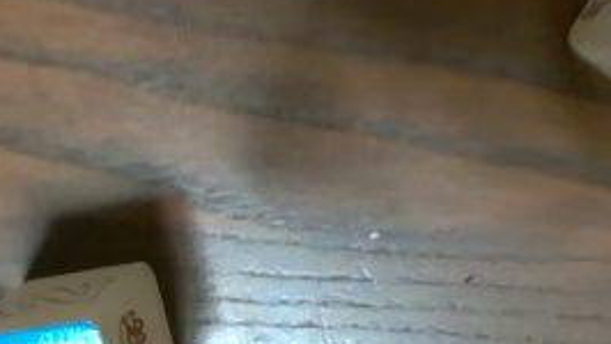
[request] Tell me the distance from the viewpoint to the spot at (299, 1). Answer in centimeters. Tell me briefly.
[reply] The z-distance from the camera to the spot at (299, 1) is 13.5 cm.
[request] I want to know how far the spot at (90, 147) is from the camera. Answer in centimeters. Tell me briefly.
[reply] From where the picture was taken, the spot at (90, 147) is about 14.4 cm away.
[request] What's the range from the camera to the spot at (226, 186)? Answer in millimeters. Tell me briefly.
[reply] The spot at (226, 186) sits 143 mm from the camera.
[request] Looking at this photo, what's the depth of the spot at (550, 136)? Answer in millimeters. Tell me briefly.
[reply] From the viewpoint of this photo, the spot at (550, 136) is 134 mm away.
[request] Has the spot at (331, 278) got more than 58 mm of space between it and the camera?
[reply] yep
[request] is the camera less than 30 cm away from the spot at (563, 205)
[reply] yep
